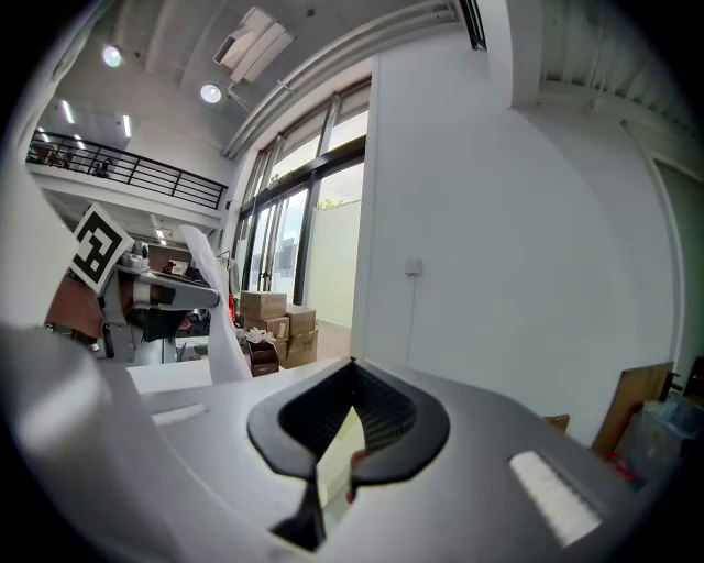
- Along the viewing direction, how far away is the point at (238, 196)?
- 3212 mm
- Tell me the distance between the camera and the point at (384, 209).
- 1016 mm
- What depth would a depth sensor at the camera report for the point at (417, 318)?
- 837 mm
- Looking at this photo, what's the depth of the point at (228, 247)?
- 3183 mm
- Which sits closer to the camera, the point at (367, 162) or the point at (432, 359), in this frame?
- the point at (432, 359)
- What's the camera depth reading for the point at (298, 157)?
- 2315 mm
